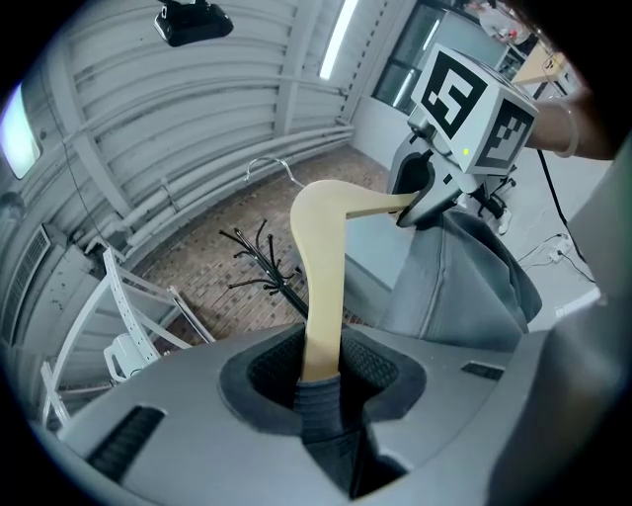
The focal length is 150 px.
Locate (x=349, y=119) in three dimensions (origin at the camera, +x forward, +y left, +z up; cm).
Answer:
(257.5, -67.1, 288.5)

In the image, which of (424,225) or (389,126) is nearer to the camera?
(424,225)

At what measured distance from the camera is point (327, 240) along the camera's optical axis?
11.0cm

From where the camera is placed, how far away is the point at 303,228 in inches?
4.32

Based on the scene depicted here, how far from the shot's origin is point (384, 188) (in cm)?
241.9

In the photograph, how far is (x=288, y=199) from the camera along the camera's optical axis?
64.35 inches

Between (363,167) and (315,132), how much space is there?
3.941 ft

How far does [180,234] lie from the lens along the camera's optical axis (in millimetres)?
1081

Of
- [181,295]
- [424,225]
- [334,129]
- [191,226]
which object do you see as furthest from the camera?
[334,129]

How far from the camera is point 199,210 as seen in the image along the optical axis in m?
1.23

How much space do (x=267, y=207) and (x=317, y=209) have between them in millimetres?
1547

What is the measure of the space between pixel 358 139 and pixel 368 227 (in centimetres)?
320.4

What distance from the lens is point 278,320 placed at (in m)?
1.02

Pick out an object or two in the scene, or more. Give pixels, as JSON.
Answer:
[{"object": "corrugated ceiling", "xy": [197, 78]}]

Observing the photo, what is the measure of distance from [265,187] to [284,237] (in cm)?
75.1

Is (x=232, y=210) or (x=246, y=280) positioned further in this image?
(x=232, y=210)

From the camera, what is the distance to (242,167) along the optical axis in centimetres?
131.4

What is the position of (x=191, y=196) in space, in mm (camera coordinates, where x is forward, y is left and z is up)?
(1004, 1086, 475)
